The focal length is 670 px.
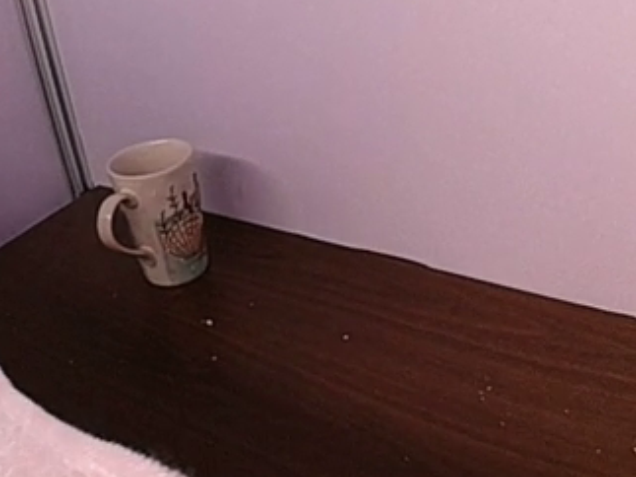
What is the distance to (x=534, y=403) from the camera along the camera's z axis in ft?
1.706

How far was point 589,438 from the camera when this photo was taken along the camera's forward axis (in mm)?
481

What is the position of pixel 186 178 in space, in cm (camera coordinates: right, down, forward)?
(-13.2, -6.0, 65.9)

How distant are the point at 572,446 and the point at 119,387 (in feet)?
1.281

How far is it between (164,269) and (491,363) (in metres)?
0.349

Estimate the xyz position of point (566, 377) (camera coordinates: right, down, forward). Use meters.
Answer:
(0.214, 0.118, 0.541)

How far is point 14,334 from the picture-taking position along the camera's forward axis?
2.149 ft

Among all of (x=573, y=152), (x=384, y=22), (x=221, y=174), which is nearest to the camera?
(x=573, y=152)

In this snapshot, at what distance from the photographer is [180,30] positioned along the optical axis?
0.725 metres

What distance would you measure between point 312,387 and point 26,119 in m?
0.590

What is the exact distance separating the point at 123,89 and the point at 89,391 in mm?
420

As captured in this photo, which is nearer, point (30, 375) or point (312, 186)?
point (30, 375)

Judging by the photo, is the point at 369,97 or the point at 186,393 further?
the point at 369,97

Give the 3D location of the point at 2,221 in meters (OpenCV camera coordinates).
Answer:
(-0.444, -0.022, 0.873)

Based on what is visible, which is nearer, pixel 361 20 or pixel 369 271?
pixel 361 20

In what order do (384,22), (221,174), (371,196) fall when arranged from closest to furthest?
(384,22) → (371,196) → (221,174)

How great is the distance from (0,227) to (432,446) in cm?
68.1

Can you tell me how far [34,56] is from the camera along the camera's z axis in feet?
2.809

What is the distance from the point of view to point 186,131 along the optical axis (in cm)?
79.9

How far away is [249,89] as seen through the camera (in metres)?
0.714

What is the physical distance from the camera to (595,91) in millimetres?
516

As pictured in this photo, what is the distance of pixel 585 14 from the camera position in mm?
488

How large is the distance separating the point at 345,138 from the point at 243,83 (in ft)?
0.439
